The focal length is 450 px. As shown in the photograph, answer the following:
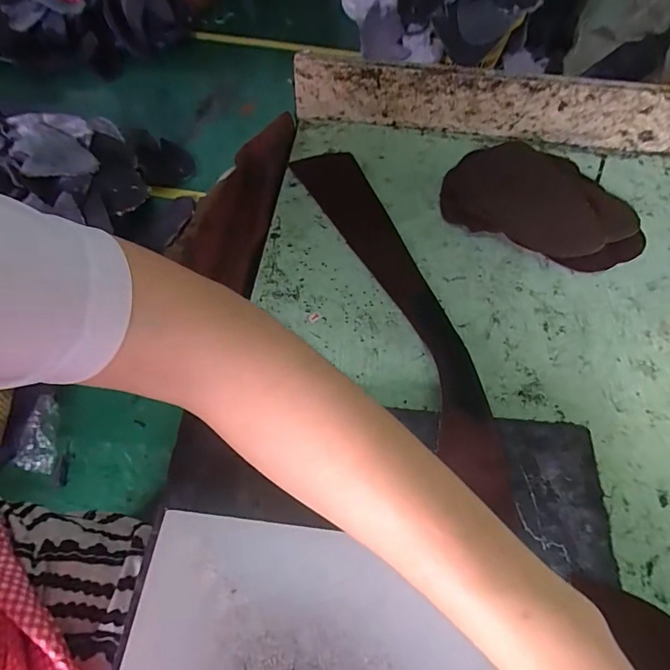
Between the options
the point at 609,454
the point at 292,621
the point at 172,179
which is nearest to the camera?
the point at 292,621

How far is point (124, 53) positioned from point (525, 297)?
2237 millimetres

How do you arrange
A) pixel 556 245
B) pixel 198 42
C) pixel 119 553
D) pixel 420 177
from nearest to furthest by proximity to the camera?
pixel 119 553 < pixel 556 245 < pixel 420 177 < pixel 198 42

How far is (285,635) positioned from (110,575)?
8.19 inches

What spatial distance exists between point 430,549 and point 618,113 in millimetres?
545

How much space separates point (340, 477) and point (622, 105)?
54.2cm

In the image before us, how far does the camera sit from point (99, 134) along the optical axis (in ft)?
4.397

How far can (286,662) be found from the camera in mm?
230

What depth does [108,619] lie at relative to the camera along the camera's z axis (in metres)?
0.334

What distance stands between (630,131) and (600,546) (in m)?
0.469

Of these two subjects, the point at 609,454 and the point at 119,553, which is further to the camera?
the point at 119,553

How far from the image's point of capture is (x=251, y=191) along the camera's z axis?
488 millimetres

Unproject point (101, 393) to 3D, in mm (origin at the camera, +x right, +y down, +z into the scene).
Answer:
(-576, 144, 1109)

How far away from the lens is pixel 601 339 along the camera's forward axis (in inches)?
15.79

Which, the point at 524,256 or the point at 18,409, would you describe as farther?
the point at 18,409

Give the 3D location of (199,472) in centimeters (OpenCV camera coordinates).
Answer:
(-9.7, 9.9, 32.4)

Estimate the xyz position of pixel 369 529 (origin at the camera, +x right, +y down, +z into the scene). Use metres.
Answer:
(0.014, 0.080, 0.186)

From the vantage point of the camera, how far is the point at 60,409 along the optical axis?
3.546ft

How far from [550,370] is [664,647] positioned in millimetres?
194

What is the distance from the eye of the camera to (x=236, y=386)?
199mm

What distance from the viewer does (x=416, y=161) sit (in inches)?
20.40

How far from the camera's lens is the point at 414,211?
0.474m

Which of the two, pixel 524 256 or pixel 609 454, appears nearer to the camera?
pixel 609 454
